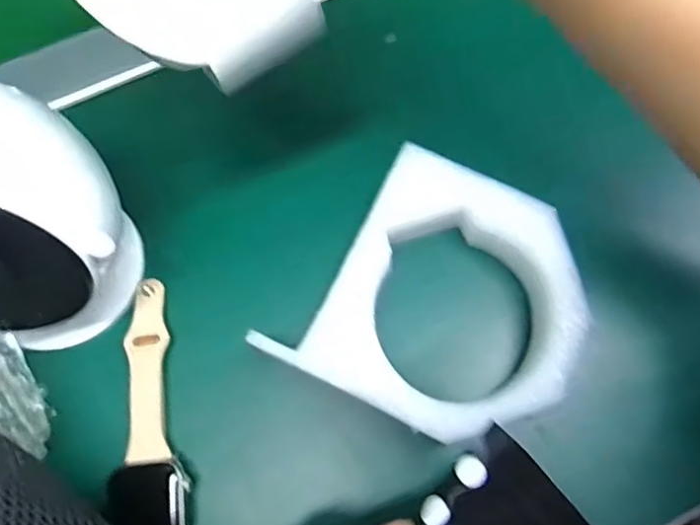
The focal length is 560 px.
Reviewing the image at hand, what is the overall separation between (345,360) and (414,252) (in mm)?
76

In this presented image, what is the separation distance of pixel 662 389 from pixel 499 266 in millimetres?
162

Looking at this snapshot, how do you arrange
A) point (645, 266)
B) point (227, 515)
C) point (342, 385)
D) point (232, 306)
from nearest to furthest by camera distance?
1. point (342, 385)
2. point (227, 515)
3. point (232, 306)
4. point (645, 266)

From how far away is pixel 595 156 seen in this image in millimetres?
354

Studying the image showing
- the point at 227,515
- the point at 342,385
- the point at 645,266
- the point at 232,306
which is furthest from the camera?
the point at 645,266

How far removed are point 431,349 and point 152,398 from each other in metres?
0.14

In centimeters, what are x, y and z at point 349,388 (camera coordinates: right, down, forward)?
(0.0, 5.7, 25.2)

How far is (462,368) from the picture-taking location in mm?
290

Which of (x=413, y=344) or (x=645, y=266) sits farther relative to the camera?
(x=645, y=266)

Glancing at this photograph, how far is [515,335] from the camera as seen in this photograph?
0.958ft

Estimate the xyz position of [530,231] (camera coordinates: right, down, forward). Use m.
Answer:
(0.088, -0.015, 0.267)

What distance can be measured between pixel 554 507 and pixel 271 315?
0.23m

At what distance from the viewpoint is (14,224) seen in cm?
21.0

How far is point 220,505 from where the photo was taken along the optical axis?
27.9cm

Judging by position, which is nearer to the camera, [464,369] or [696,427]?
[464,369]

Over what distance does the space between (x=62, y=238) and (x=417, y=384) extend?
170 mm

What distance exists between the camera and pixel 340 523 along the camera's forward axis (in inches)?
11.16

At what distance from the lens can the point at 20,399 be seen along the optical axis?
10.06 inches

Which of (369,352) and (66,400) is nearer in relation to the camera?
(369,352)

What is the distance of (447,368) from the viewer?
290 mm

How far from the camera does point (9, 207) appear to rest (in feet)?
0.67

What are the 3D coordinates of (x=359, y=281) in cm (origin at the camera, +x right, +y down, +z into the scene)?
(0.6, 1.0, 26.7)
